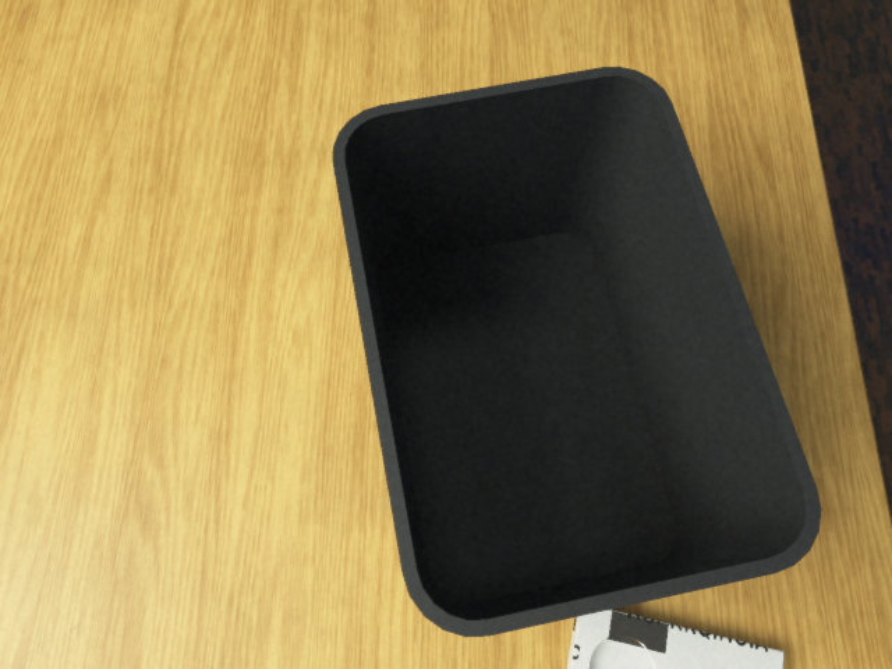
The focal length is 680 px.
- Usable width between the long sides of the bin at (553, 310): 10.4 centimetres
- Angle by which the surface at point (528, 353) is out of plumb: 90°
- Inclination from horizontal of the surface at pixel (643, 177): 90°
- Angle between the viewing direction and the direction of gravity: 19°
